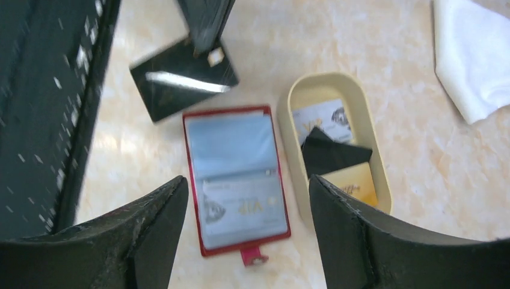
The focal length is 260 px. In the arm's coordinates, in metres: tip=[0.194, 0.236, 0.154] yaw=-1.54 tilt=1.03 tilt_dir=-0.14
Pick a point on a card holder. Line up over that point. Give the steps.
Card holder: at (235, 174)
Where the gripper would land: (214, 181)
Offset right in the image ≈ 0.023 m
Offset up in the image ≈ 0.008 m
Image right, in the arm's axes = (cos(yaw), sin(yaw)) = (cos(-1.54), sin(-1.54)) = (0.031, -1.000)
Image up, in the arm's axes = (-sin(yaw), cos(yaw)) = (1.000, 0.031)
Move = offset right × image right + offset up × image up = 0.023 × (0.031, -1.000) + 0.008 × (1.000, 0.031) = (0.009, -0.023) m
Goal = tip + move = (0.194, 0.236) + (0.009, -0.023) = (0.203, 0.213) m
Distance to move = √(0.009² + (-0.023)²) = 0.025 m
Already lined up (within 0.02 m)? 0.025 ≥ 0.02, so no
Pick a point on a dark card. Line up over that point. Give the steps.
Dark card: at (334, 155)
Where the gripper would land: (214, 181)
Offset right in the image ≈ 0.137 m
Offset up in the image ≈ 0.032 m
Image right, in the arm's axes = (cos(yaw), sin(yaw)) = (cos(-1.54), sin(-1.54)) = (0.031, -1.000)
Image up, in the arm's axes = (-sin(yaw), cos(yaw)) = (1.000, 0.031)
Move = offset right × image right + offset up × image up = 0.137 × (0.031, -1.000) + 0.032 × (1.000, 0.031) = (0.036, -0.136) m
Goal = tip + move = (0.194, 0.236) + (0.036, -0.136) = (0.230, 0.100) m
Distance to move = √(0.036² + (-0.136)²) = 0.141 m
Already lined up (within 0.02 m)? 0.141 ≥ 0.02, so no
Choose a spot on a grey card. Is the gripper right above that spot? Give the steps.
Grey card: at (322, 121)
Where the gripper would land: (214, 181)
Offset right in the image ≈ 0.130 m
Offset up in the image ≈ 0.075 m
Image right, in the arm's axes = (cos(yaw), sin(yaw)) = (cos(-1.54), sin(-1.54)) = (0.031, -1.000)
Image up, in the arm's axes = (-sin(yaw), cos(yaw)) = (1.000, 0.031)
Move = offset right × image right + offset up × image up = 0.130 × (0.031, -1.000) + 0.075 × (1.000, 0.031) = (0.079, -0.128) m
Goal = tip + move = (0.194, 0.236) + (0.079, -0.128) = (0.273, 0.108) m
Distance to move = √(0.079² + (-0.128)²) = 0.150 m
Lined up (within 0.02 m)? 0.150 ≥ 0.02, so no
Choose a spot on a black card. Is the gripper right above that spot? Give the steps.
Black card: at (183, 75)
Where the gripper would land: (214, 181)
Offset right in the image ≈ -0.037 m
Offset up in the image ≈ 0.087 m
Image right, in the arm's axes = (cos(yaw), sin(yaw)) = (cos(-1.54), sin(-1.54)) = (0.031, -1.000)
Image up, in the arm's axes = (-sin(yaw), cos(yaw)) = (1.000, 0.031)
Move = offset right × image right + offset up × image up = -0.037 × (0.031, -1.000) + 0.087 × (1.000, 0.031) = (0.086, 0.040) m
Goal = tip + move = (0.194, 0.236) + (0.086, 0.040) = (0.280, 0.276) m
Distance to move = √(0.086² + 0.040²) = 0.095 m
Lined up (within 0.02 m)? 0.095 ≥ 0.02, so no
